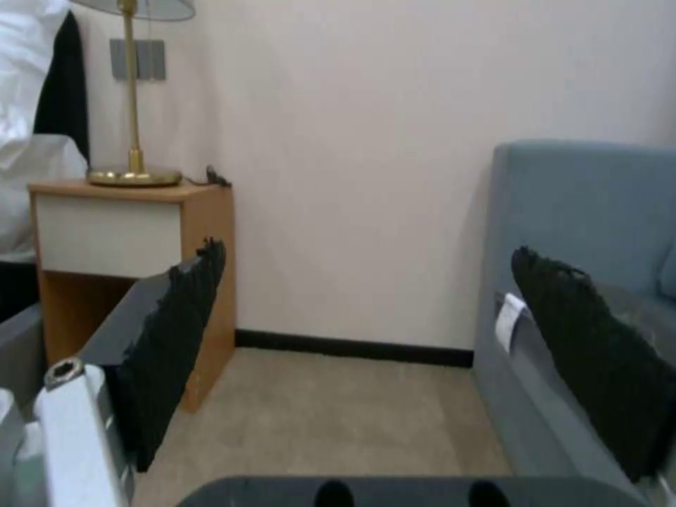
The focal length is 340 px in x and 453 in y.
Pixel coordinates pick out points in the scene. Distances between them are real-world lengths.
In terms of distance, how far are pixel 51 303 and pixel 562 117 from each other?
1.49 meters

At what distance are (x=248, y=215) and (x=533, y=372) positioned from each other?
2.880ft

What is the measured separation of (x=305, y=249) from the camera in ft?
3.78

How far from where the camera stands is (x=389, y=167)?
1.09 m

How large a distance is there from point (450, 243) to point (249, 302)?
692 mm

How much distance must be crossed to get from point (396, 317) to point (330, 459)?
466 mm

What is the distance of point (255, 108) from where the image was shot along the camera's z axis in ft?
3.61

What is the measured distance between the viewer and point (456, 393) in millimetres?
1051

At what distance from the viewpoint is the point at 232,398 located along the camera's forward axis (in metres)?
0.97

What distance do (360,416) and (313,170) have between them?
1.918ft

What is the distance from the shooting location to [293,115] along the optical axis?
3.588ft

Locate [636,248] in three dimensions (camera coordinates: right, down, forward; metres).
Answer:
(0.766, -0.014, 0.875)

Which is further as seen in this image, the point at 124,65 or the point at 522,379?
the point at 124,65

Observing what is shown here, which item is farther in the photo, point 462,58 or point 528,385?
point 462,58

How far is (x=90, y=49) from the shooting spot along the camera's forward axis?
3.593 ft

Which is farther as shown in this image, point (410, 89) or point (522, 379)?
point (410, 89)

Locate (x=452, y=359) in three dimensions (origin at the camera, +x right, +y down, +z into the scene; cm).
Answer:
(38.9, 26.6, 117.2)

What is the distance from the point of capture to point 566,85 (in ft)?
3.33

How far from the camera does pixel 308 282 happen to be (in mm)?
1168

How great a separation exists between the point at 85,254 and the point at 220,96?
20.68 inches

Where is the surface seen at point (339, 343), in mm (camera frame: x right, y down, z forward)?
(3, 226, 1187)
